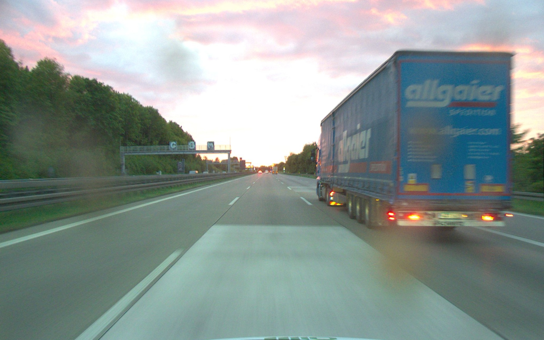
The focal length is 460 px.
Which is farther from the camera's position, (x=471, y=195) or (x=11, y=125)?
(x=11, y=125)

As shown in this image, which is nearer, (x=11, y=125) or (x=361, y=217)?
(x=361, y=217)

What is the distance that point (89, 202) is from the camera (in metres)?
18.3

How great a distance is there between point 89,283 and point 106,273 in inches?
23.9

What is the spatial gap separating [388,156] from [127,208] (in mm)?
10992

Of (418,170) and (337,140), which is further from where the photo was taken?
(337,140)

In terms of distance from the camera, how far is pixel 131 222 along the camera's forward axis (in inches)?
511

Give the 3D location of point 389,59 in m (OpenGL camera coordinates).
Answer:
(2.60, 2.37, -10.49)

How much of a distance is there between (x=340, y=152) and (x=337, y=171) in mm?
882

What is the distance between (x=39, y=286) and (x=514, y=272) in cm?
673

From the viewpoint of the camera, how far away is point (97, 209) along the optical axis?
55.5 ft

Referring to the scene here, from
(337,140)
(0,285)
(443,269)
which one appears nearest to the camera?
(0,285)

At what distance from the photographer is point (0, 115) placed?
68877 mm

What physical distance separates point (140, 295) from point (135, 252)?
3049mm

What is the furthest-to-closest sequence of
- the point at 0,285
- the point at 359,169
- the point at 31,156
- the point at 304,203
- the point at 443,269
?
1. the point at 31,156
2. the point at 304,203
3. the point at 359,169
4. the point at 443,269
5. the point at 0,285

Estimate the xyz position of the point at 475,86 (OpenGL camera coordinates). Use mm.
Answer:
(3793, 1470, -8713)

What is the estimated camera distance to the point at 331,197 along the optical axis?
20316mm

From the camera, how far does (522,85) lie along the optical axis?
875cm

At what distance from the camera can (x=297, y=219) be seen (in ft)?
47.0

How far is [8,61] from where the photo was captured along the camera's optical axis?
66.5m

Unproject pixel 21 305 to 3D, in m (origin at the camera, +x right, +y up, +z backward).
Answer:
(-2.83, -1.46, -5.09)

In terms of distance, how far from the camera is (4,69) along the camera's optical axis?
6501 centimetres

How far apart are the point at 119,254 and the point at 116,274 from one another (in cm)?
170
